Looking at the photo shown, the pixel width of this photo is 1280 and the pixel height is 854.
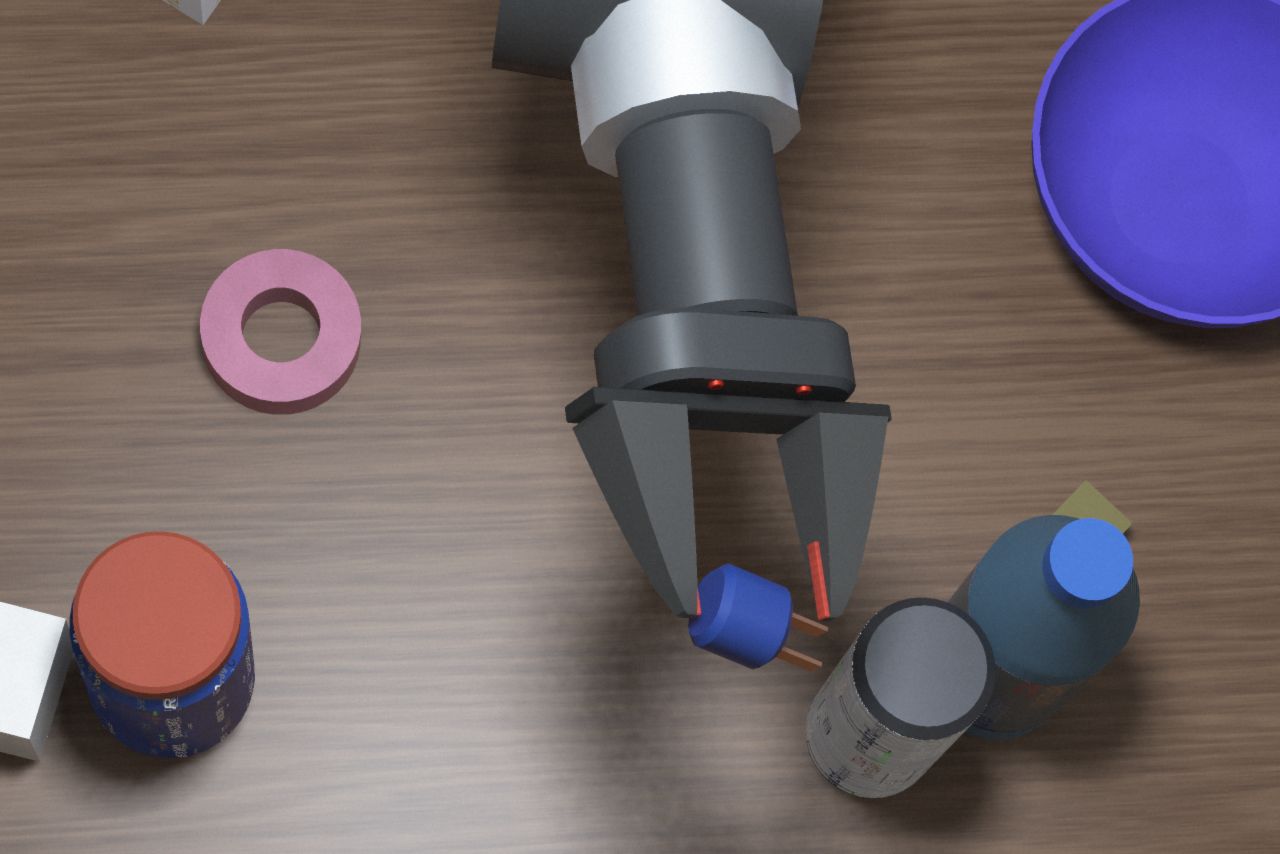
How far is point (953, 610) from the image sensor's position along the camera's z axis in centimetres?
121.1

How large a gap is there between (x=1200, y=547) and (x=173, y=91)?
468 millimetres

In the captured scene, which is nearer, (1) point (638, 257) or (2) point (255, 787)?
(1) point (638, 257)

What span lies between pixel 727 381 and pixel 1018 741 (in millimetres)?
329

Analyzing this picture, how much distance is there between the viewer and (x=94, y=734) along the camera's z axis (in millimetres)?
1304

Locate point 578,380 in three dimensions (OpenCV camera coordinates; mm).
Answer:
(-25, -19, 1362)

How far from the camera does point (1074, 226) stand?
1382mm

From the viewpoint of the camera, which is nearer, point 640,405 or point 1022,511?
point 640,405

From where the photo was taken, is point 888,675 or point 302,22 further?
point 302,22

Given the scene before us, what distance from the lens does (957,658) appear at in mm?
1205

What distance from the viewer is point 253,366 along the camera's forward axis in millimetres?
1331

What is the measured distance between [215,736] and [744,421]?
305 mm

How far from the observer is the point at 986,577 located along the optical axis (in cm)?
121.8

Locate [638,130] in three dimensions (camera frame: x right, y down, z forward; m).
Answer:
(-0.001, -0.099, 1.101)

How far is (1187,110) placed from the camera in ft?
4.637

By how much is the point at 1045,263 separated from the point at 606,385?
14.61 inches

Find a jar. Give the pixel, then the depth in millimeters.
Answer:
[163,644], 1192 millimeters

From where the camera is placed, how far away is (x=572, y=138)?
1.391m
